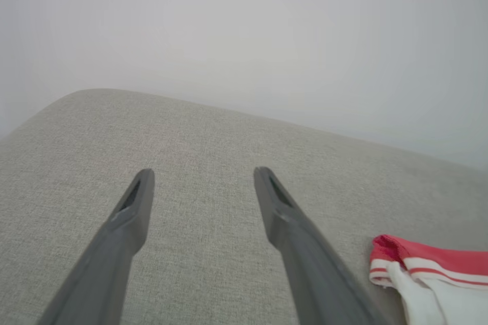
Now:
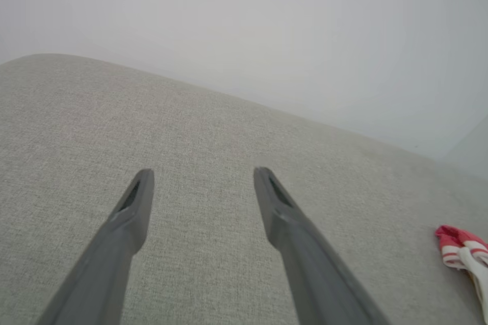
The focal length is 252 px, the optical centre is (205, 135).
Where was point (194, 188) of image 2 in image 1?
[244, 218]
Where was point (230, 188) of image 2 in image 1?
hidden
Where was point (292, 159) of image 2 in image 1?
[335, 182]
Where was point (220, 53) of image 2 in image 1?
[248, 76]
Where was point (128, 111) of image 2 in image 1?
[173, 143]
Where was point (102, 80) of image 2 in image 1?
[145, 113]
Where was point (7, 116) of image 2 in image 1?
[69, 155]
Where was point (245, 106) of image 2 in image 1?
[280, 129]
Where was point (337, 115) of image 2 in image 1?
[371, 127]
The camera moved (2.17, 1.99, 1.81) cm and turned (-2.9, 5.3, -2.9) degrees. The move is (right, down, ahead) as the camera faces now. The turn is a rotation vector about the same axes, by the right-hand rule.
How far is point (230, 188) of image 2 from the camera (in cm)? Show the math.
In image 1: hidden, so can't triangulate
Depth ≈ 24.0 cm
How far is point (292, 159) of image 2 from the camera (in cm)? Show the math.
In image 1: (335, 182)
Lens distortion: small
Without the rotation = (335, 182) rotated by (2.9, -5.3, 2.9) degrees = (304, 173)
Parallax in y = 173 − 159 = 14 px
Pixels from centre = 173 − 135 = 38 px
Depth = (focal length × move down − pixels from centre × move ahead) ÷ parallax = (252 × 1.99 − 38 × 1.81) ÷ 14 = (501.48 − 68.78) ÷ 14 = 432.7 ÷ 14 = 30.9 cm
